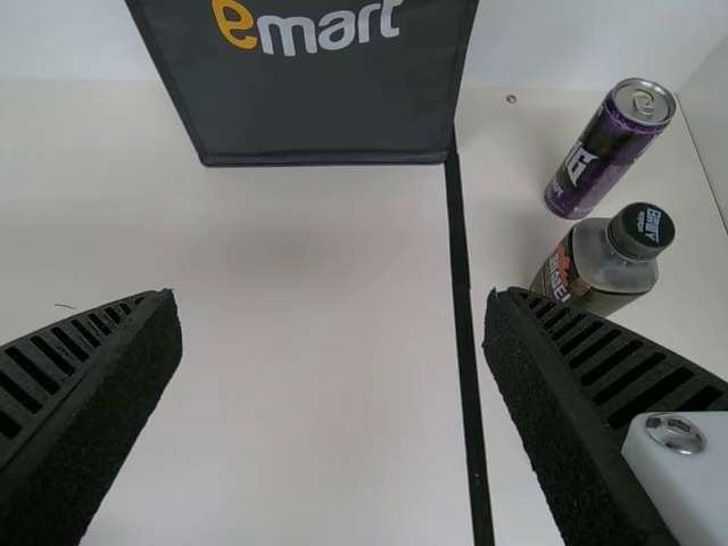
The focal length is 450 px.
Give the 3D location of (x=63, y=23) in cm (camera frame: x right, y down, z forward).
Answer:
(-35.0, -28.9, 51.3)

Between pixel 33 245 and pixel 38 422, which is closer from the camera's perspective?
pixel 38 422

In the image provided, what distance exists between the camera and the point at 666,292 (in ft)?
1.552

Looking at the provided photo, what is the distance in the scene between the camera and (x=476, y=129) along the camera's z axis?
562 millimetres

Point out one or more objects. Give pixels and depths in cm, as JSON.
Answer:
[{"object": "capped bottle", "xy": [595, 264], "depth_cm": 34.2}]

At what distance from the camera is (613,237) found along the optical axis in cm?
32.4

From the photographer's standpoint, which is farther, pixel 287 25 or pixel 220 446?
pixel 220 446

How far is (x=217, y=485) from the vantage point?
1.267 ft

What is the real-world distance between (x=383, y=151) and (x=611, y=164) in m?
0.236

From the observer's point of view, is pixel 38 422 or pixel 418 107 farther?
pixel 418 107

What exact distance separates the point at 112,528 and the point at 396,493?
241 mm

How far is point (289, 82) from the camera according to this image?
0.409 meters

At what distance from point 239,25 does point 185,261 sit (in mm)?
241

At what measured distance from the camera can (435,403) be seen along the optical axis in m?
0.420

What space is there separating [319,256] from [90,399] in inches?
16.12

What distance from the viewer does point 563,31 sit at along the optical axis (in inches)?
20.46

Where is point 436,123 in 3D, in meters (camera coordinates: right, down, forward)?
(0.077, -0.161, 0.481)

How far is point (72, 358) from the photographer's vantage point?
83mm
